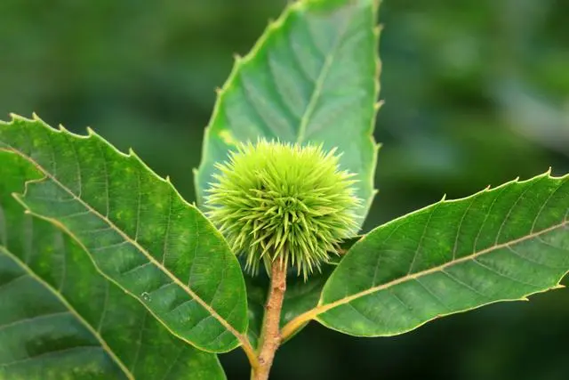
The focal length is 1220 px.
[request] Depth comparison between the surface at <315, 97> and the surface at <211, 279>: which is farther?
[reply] the surface at <315, 97>
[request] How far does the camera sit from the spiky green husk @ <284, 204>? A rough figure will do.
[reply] 341 mm
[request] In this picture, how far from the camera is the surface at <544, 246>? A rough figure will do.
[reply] 331 mm
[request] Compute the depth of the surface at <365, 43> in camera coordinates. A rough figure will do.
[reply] 416 mm
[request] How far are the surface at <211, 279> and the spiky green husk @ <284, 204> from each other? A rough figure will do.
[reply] 32 mm
